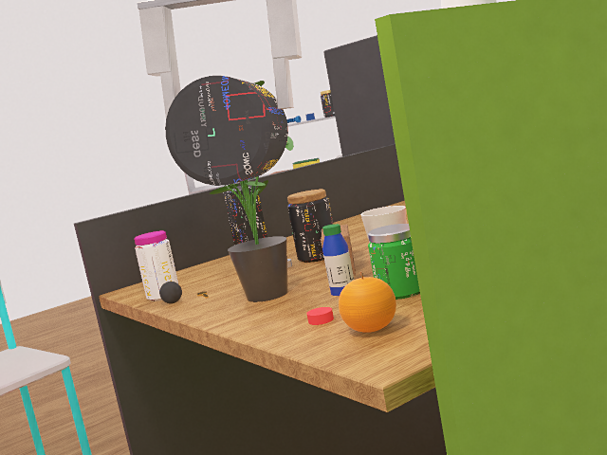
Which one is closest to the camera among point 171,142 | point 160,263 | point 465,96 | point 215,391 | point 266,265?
point 171,142

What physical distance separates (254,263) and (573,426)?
601 mm

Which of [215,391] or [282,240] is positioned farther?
[215,391]

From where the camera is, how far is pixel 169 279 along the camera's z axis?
140.4 cm

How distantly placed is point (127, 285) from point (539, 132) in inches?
43.08

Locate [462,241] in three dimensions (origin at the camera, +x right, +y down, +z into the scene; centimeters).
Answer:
(15.3, 1.3, 68.6)

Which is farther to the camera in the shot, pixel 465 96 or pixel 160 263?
pixel 160 263

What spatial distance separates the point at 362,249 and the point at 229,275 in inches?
11.34

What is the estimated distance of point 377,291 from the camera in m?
0.96

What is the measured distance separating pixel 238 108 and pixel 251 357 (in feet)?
1.81

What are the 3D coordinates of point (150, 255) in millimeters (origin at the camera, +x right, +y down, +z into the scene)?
(-298, 54, 1386)

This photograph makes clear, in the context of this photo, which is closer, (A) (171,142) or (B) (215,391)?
(A) (171,142)

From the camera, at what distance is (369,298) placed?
95.0cm

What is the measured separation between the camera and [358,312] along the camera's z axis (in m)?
0.95

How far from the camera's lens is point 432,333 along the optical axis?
2.246 ft

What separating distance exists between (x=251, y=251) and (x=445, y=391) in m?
0.59

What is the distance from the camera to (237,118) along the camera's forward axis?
0.56m

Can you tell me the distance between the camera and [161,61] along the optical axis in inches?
23.83

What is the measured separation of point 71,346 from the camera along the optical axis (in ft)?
13.89

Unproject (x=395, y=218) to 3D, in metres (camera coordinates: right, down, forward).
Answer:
(0.165, -0.016, 1.284)

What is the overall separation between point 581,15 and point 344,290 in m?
0.45

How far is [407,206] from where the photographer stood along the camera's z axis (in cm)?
66.8

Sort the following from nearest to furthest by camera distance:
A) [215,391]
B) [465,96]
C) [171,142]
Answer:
1. [171,142]
2. [465,96]
3. [215,391]
